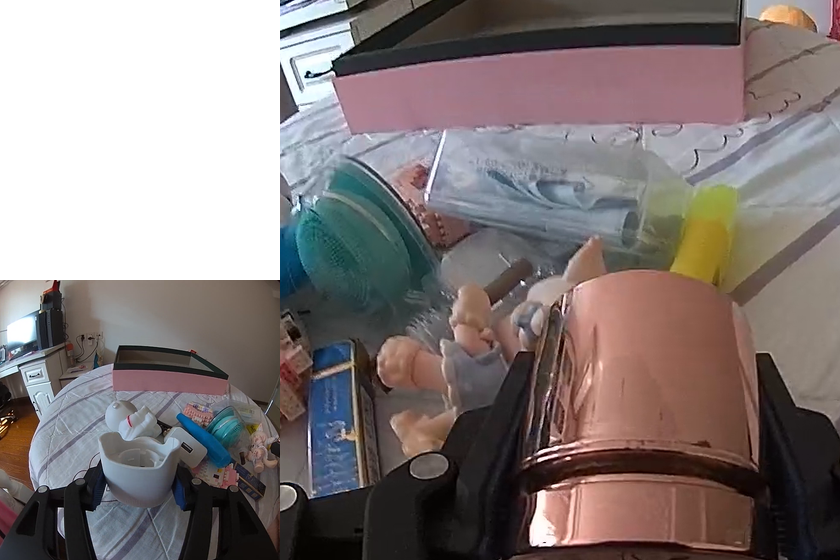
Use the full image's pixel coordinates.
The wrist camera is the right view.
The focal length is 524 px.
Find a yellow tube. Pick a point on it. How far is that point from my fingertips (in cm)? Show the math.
Where the fingertips would meet: at (643, 380), depth ≈ 12.9 cm
Yellow tube: at (705, 241), depth ≈ 17.7 cm
Ahead = object depth - fingertip depth = 17.7 - 12.9 = 4.8 cm
Right of the fingertips ≈ 2.1 cm
Down from the fingertips ≈ -3.5 cm
Distance = √(ahead² + right² + down²) = √(4.8² + 2.1² + (-3.5)²) = 6.3 cm
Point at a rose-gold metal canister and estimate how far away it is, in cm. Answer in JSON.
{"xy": [650, 445], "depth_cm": 7.5}
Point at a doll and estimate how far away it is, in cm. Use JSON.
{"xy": [455, 360], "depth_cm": 13.0}
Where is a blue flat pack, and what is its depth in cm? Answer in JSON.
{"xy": [341, 428], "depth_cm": 13.4}
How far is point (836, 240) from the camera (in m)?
0.201
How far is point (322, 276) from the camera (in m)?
0.161
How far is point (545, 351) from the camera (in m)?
0.099
